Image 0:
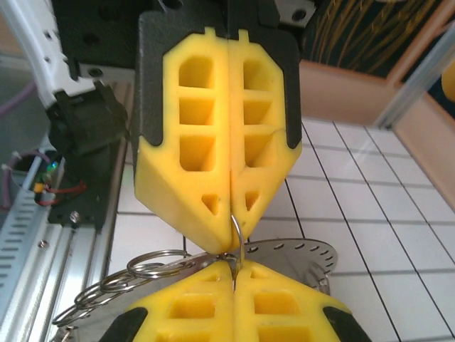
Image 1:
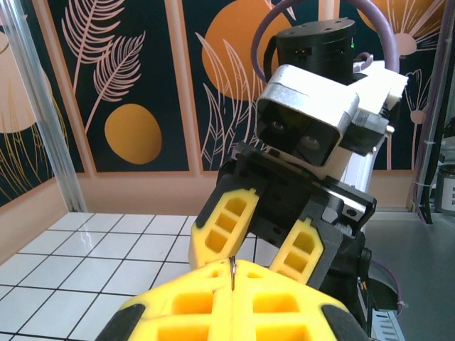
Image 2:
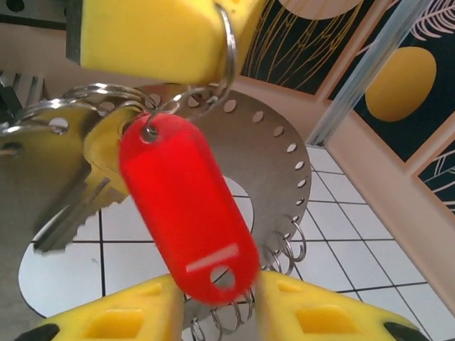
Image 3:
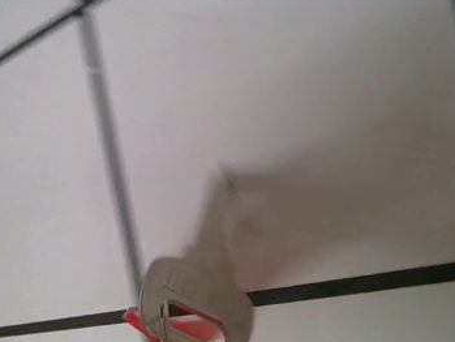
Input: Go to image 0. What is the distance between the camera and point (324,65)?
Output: 69.8 centimetres
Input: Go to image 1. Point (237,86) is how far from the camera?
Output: 70.9 centimetres
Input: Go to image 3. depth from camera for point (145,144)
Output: 15.2 centimetres
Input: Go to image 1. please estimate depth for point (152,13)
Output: 67.6 centimetres
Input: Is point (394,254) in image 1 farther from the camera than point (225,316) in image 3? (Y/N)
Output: Y
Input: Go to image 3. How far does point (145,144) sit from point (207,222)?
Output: 3.1 centimetres
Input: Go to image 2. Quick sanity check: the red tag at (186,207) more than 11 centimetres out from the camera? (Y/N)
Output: N
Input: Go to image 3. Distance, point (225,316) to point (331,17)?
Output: 7.6 centimetres
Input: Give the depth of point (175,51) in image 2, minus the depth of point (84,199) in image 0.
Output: -32.8 centimetres
